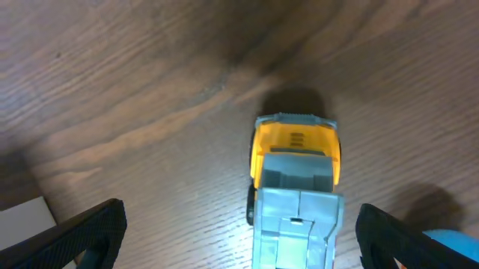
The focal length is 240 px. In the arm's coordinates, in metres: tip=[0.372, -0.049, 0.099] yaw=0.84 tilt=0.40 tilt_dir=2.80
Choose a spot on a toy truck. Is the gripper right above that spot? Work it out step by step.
Toy truck: at (295, 208)
Spot straight below the gripper: (251, 184)
Error right in the picture ~ 0.024 m
Error up in the picture ~ -0.006 m
Picture right, in the arm's axes = (cos(yaw), sin(yaw)) = (cos(0.84), sin(0.84)) = (0.667, 0.745)
Picture up, in the arm's axes = (-sin(yaw), cos(yaw)) = (-0.745, 0.667)
Move = error right * picture right + error up * picture up = 0.024 * (0.667, 0.745) + (-0.006) * (-0.745, 0.667) = (0.020, 0.014) m
Target = tip + move = (0.372, -0.049) + (0.020, 0.014) = (0.392, -0.035) m
Length of the move = sqrt(0.020**2 + 0.014**2) = 0.024 m
Lined up (within 0.02 m)? 0.024 >= 0.02, so no
